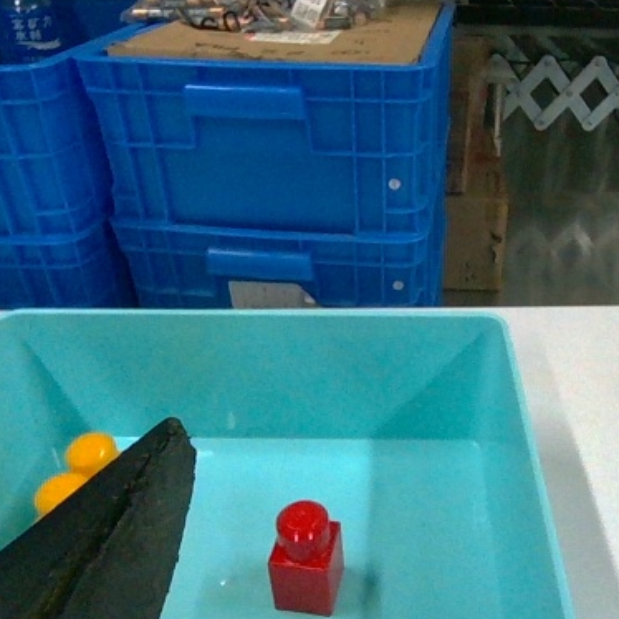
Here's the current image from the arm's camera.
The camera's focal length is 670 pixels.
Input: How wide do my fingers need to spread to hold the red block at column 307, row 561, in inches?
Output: 1.5 inches
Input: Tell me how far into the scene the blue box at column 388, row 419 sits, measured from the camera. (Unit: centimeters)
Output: 44.5 centimeters
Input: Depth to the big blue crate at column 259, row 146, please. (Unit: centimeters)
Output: 60.1 centimeters
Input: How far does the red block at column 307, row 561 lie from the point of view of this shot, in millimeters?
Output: 328 millimeters
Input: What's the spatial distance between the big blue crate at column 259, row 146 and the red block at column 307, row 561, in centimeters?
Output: 38.9 centimeters
